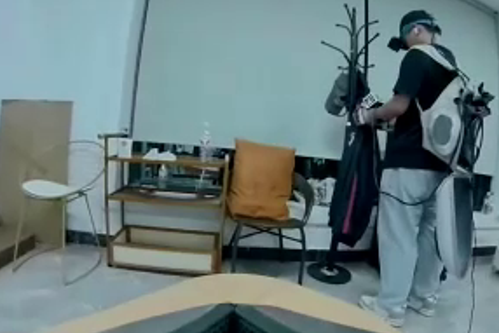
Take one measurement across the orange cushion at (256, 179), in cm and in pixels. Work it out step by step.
Real size ≈ 36.3 cm
Opposite edges: (232, 177), (291, 184)
Size in the image = √((291 − 232)² + (184 − 177)²) = 59 px
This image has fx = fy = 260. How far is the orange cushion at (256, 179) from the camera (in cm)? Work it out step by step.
Depth = focal length × real size ÷ size in the image = 260 × 36.3 ÷ 59 = 160.0 cm
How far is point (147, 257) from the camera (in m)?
1.44
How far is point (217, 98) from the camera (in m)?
1.82
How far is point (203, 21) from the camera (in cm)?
175.7
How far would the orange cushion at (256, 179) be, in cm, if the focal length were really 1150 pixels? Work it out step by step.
Depth = focal length × real size ÷ size in the image = 1150 × 36.3 ÷ 59 = 707.5 cm
